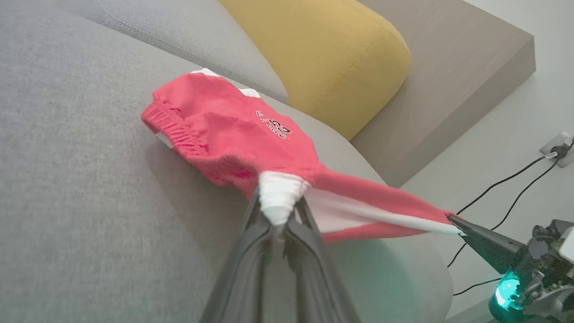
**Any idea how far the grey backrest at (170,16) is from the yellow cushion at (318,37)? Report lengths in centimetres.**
Approximately 46.6 centimetres

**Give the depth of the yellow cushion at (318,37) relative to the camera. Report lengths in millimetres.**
Approximately 857 millimetres

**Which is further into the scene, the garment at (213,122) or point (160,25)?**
Point (160,25)

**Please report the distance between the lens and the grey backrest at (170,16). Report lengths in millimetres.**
Approximately 584 millimetres

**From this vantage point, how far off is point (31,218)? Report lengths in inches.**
Approximately 4.9 inches

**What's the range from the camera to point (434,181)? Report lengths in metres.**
Approximately 1.034 metres

